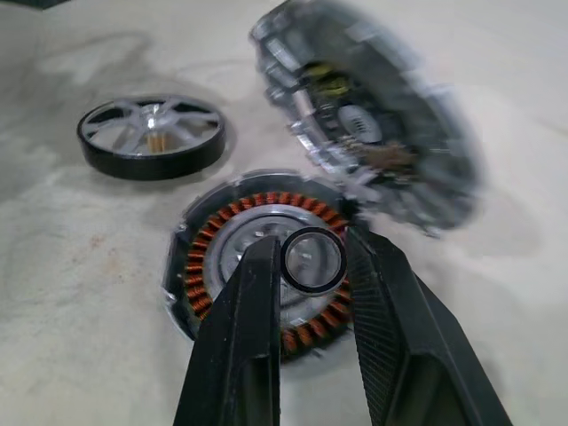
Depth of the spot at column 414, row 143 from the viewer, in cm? 9.6 cm.
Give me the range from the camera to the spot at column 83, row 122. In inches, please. Approximately 7.5 in.
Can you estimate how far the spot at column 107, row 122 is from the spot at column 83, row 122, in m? Just about 0.012 m.
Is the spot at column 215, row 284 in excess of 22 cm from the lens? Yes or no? no
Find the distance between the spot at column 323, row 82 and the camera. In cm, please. Looks like 11.3 cm.
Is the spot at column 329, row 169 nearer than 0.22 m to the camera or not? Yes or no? yes
